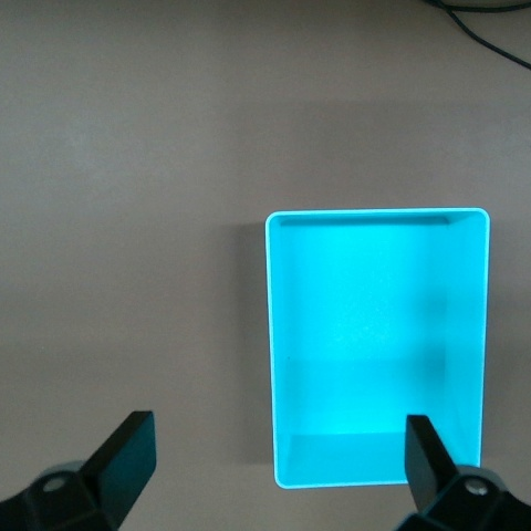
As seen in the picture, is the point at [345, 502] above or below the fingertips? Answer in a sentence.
In the picture, the point at [345, 502] is below the fingertips.

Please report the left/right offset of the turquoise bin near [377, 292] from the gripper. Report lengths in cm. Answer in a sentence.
That's 9.9 cm to the right.

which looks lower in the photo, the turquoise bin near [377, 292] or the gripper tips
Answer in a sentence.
The gripper tips are lower in the photo.

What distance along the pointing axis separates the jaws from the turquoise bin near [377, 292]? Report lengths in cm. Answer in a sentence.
The turquoise bin near [377, 292] is 39.4 cm ahead.

